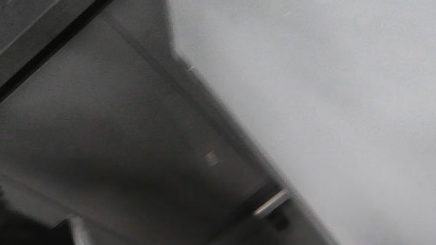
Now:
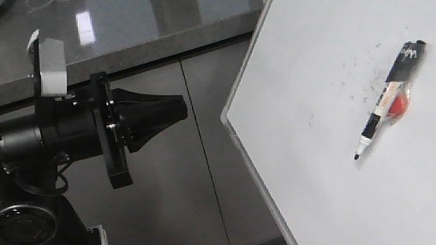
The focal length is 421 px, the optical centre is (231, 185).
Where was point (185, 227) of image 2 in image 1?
[207, 170]
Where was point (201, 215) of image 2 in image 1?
[217, 153]
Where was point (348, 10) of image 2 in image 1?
out of view
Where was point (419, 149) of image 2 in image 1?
[336, 2]
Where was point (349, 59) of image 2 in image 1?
out of view
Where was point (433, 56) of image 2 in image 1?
out of view
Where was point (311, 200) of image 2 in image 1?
[269, 110]
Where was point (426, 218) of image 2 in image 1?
[368, 91]
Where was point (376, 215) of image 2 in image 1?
[325, 106]
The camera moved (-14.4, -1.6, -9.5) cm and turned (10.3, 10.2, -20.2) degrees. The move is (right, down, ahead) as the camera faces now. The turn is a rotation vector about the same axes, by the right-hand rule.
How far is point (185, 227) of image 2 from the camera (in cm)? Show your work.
Same point in image 1: (207, 170)
Lens distortion: small
Without the rotation = (207, 170) rotated by (-10.3, -10.2, 20.2) degrees = (125, 224)
Disparity in x = 125 − 185 = -60 px
Pixels from centre = 125 − 231 = -106 px
Depth = (focal length × move right − pixels from centre × move ahead) ÷ disparity = (421 × (-14.4) − (-106) × (-9.5)) ÷ (-60) = (-6062.4 − 1007) ÷ (-60) = -7069.4 ÷ (-60) = 117.8 cm
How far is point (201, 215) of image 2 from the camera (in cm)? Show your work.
Same point in image 1: (217, 153)
Lens distortion: small
Without the rotation = (217, 153) rotated by (-10.3, -10.2, 20.2) degrees = (141, 211)
Disparity in x = 141 − 201 = -60 px
Pixels from centre = 141 − 231 = -90 px
Depth = (focal length × move right − pixels from centre × move ahead) ÷ disparity = (421 × (-14.4) − (-90) × (-9.5)) ÷ (-60) = (-6062.4 − 855) ÷ (-60) = -6917.4 ÷ (-60) = 115.3 cm
